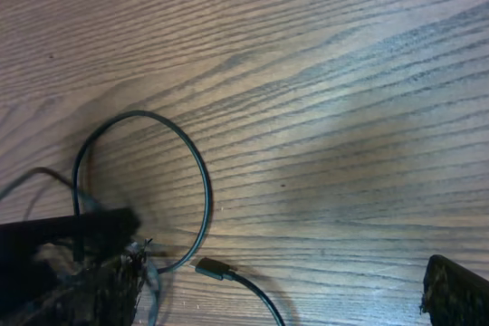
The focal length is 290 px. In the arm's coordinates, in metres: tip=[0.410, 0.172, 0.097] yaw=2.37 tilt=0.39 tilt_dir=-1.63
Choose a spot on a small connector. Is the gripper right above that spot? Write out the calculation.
Small connector: at (213, 268)
Going straight down, the gripper lands at: (327, 194)
Error right in the picture: about -0.085 m
Error up in the picture: about -0.063 m
Picture right, in the arm's axes = (cos(yaw), sin(yaw)) = (cos(2.37), sin(2.37)) = (-0.717, 0.697)
Picture up, in the arm's axes = (-sin(yaw), cos(yaw)) = (-0.697, -0.717)
Move = error right * picture right + error up * picture up = -0.085 * (-0.717, 0.697) + (-0.063) * (-0.697, -0.717) = (0.105, -0.014) m
Goal = tip + move = (0.410, 0.172) + (0.105, -0.014) = (0.515, 0.158) m
Length of the move = sqrt(0.105^2 + (-0.014)^2) = 0.106 m
Lined up (within 0.02 m)? 0.106 >= 0.02, so no
